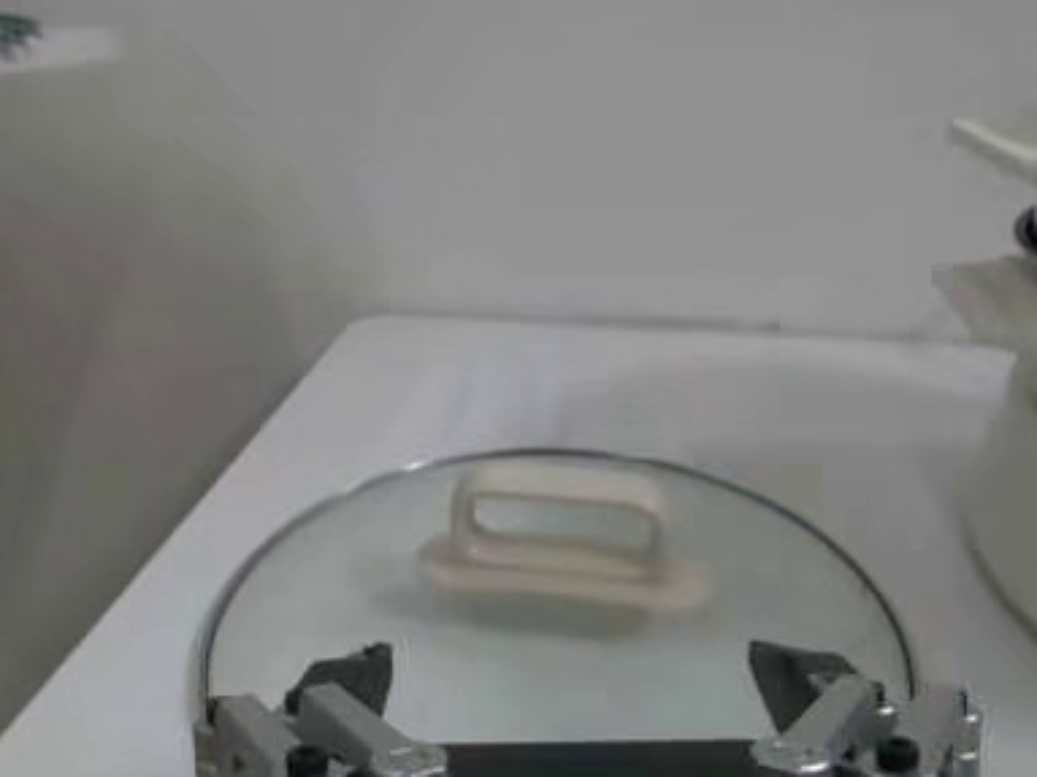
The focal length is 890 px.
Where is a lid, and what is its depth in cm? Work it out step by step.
Pixel: (569, 580)
Edge pixels: (223, 595), (878, 595)
Size in pixels = 878 - 223 = 655 px
True size ≈ 28.2 cm
Depth = focal length * true size / size in pixels = 890 * 28.2 / 655 = 38.3 cm
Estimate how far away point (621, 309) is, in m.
0.683
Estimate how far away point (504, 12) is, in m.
0.601
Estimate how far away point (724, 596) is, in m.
0.382
